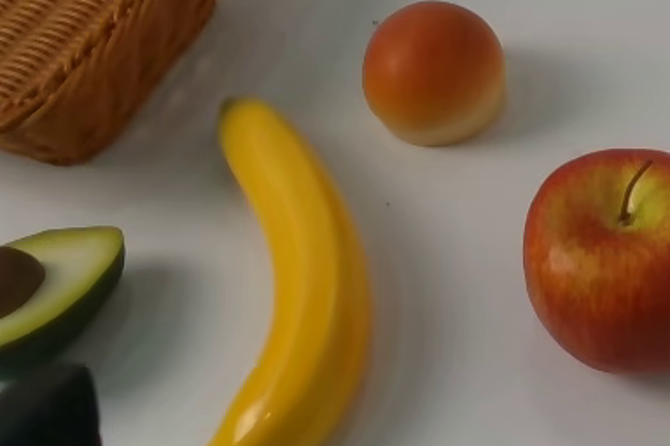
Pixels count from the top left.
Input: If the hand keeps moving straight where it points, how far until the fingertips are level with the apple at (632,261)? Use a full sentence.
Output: Along where the gripper points, the separation between its tips and the apple at (632,261) is 0.206 m.
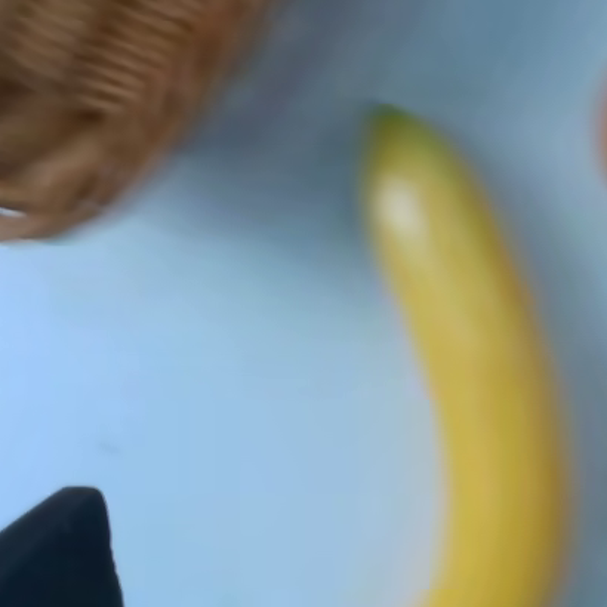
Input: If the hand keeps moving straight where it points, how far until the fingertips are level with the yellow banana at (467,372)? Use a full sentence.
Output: Along where the gripper points, the separation between its tips and the yellow banana at (467,372) is 0.117 m.
